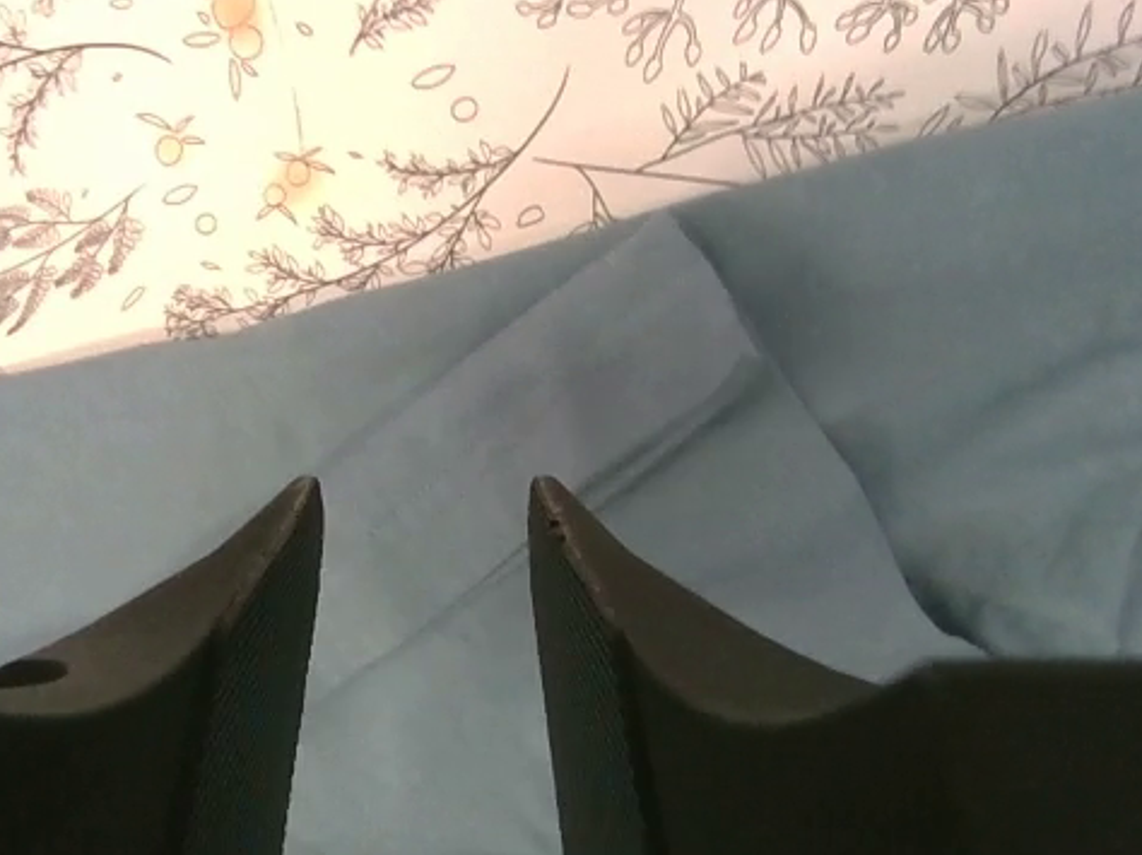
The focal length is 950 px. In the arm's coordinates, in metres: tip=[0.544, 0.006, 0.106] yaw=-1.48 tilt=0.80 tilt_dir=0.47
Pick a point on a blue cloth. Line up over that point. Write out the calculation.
Blue cloth: at (873, 388)
Spot straight below the gripper: (559, 405)
Offset right in the picture ≈ 0.070 m
Offset up in the picture ≈ 0.009 m
Picture right, in the arm's axes = (cos(yaw), sin(yaw)) = (cos(-1.48), sin(-1.48)) = (0.091, -0.996)
Picture up, in the arm's axes = (-sin(yaw), cos(yaw)) = (0.996, 0.091)
Move = offset right · picture right + offset up · picture up = 0.070 · (0.091, -0.996) + 0.009 · (0.996, 0.091) = (0.015, -0.069) m
Target = tip + move = (0.544, 0.006) + (0.015, -0.069) = (0.559, -0.063) m
Distance to move = √(0.015² + (-0.069)²) = 0.071 m
Lined up already (within 0.02 m)? 0.071 ≥ 0.02, so no
